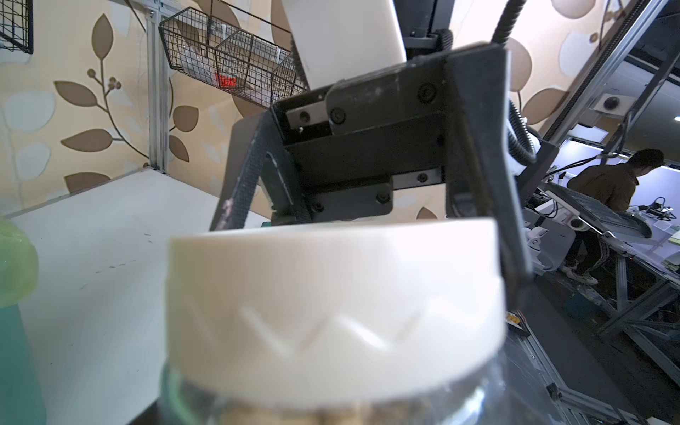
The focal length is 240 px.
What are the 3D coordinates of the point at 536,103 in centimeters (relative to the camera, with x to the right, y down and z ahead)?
(47.3, -24.5, 56.7)

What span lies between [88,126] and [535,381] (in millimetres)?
1218

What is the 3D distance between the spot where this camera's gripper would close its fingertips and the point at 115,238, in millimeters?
612

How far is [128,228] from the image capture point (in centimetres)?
52.2

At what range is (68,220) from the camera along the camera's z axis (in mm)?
486

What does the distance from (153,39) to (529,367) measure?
126.3 cm

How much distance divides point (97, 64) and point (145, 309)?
0.52 m

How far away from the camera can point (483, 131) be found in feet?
0.26

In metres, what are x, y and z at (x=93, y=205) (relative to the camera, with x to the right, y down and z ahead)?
(-0.559, -0.013, 0.537)

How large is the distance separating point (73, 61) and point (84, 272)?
1.323 feet

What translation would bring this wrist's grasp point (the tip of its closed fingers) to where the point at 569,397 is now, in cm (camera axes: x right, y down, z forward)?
(54.2, 35.8, 46.1)

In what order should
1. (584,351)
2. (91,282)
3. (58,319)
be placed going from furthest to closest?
1. (584,351)
2. (91,282)
3. (58,319)

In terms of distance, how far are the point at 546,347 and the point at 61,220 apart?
1.29 metres

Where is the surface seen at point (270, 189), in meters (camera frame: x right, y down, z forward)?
(-0.042, -0.013, 0.147)

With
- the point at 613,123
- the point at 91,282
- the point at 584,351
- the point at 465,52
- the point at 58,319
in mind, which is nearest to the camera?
the point at 465,52

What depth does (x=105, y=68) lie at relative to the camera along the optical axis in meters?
0.54

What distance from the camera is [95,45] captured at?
0.51 meters

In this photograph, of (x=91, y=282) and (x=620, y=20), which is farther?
(x=620, y=20)

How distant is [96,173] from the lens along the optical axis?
0.60 meters

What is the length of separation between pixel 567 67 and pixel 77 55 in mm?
1050

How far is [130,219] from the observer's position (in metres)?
0.55

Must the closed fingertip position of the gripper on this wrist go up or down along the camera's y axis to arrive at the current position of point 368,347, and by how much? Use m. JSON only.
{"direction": "up", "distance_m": 0.022}

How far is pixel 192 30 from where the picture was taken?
1.786 feet

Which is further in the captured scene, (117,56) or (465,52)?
(117,56)

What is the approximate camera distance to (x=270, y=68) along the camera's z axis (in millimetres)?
562

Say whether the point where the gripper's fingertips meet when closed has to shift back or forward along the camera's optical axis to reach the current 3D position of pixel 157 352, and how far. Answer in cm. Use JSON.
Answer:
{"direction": "forward", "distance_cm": 26.8}
